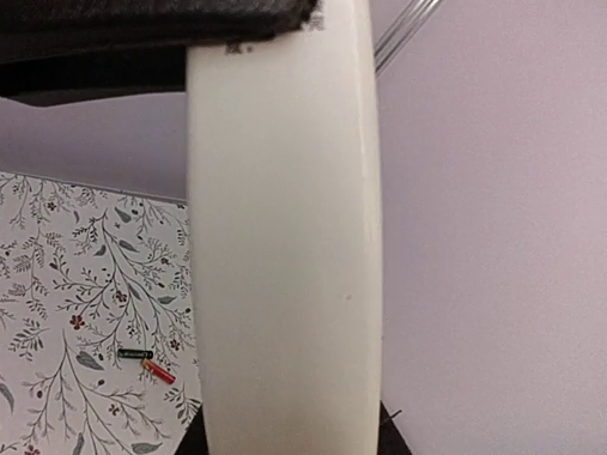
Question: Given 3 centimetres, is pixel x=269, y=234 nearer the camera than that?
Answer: No

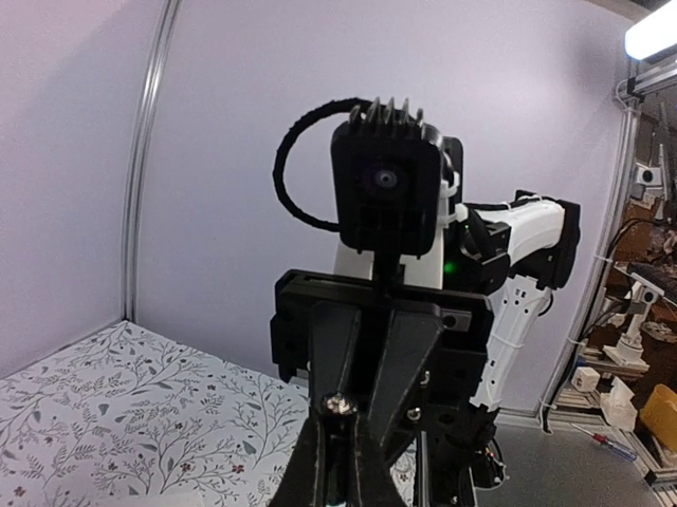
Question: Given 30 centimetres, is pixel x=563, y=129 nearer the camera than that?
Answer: No

